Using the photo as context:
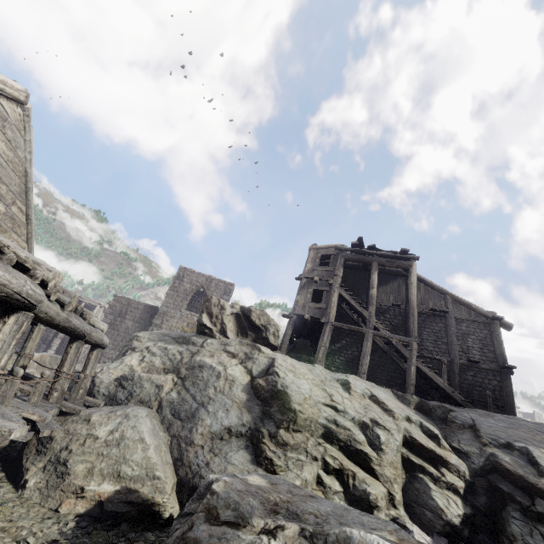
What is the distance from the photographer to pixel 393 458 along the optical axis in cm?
864

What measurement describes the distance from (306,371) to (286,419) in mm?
2834

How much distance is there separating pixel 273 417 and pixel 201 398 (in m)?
2.74

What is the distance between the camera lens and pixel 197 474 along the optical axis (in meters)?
7.59

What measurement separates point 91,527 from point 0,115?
30.5ft

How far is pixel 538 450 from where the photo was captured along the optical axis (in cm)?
855

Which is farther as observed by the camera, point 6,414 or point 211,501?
point 6,414

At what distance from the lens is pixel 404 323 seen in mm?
17719

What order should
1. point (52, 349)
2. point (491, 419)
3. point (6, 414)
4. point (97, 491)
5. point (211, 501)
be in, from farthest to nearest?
1. point (52, 349)
2. point (491, 419)
3. point (97, 491)
4. point (6, 414)
5. point (211, 501)

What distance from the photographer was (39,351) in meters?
34.5

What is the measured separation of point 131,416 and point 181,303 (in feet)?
63.6

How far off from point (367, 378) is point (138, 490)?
43.5ft

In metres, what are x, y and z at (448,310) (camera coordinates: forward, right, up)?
(17.14, 11.11, -2.44)

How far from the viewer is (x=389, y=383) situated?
16047 mm

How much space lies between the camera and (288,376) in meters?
9.71

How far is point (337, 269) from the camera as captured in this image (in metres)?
18.2

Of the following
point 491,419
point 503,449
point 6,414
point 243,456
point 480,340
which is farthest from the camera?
point 480,340

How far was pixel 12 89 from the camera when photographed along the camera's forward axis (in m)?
5.81

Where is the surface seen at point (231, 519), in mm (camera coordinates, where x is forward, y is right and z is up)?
(3143, -466, -2863)

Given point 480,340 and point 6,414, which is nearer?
point 6,414

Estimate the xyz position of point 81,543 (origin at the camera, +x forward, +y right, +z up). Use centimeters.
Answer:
(557, -391, -556)

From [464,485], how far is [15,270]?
12.9 metres

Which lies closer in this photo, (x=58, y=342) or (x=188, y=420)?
(x=188, y=420)
